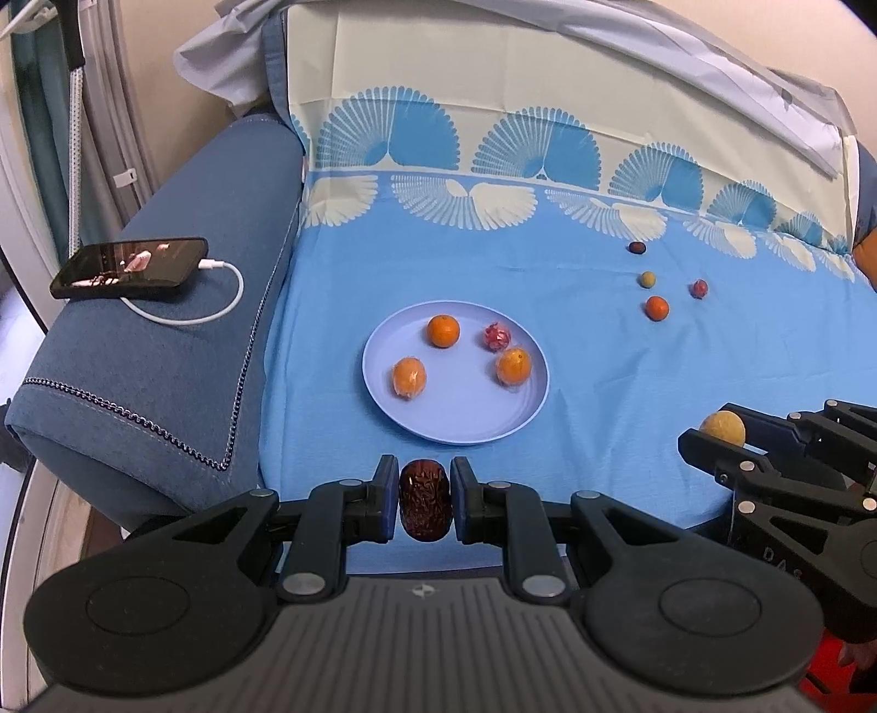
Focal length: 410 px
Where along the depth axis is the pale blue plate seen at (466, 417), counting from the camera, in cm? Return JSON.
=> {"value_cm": 41.1}
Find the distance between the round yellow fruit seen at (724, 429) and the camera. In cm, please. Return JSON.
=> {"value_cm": 16.1}
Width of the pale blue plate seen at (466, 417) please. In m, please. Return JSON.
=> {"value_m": 0.198}
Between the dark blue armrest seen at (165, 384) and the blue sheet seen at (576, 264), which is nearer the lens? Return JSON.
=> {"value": "dark blue armrest"}
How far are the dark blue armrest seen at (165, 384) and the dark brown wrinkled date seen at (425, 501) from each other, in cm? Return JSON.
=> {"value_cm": 23.8}
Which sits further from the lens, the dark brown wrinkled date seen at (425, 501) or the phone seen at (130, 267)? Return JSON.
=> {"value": "phone"}
